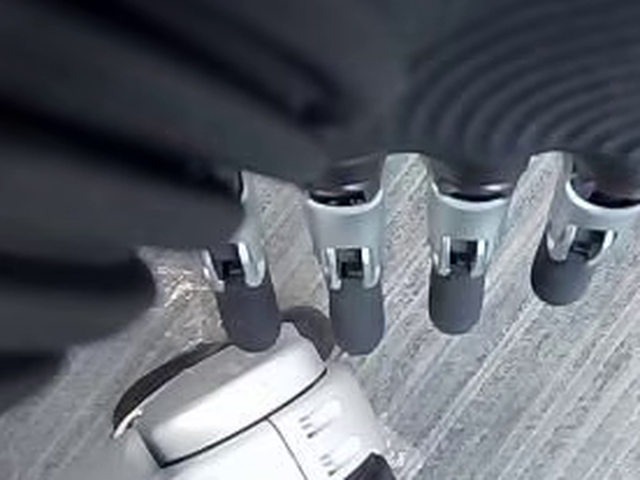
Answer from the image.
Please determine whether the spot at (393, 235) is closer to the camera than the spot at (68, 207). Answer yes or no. No
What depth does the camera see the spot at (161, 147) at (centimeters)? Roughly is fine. Measured from the camera, the spot at (161, 147) is 7 cm away.
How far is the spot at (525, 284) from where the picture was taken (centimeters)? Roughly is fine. Looking through the camera, the spot at (525, 284) is about 57 cm away.
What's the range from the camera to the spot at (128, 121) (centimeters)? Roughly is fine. Relative to the camera, the spot at (128, 121) sits at a depth of 6 cm.
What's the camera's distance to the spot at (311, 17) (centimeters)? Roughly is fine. Along the camera's viewing axis, the spot at (311, 17) is 7 cm out.
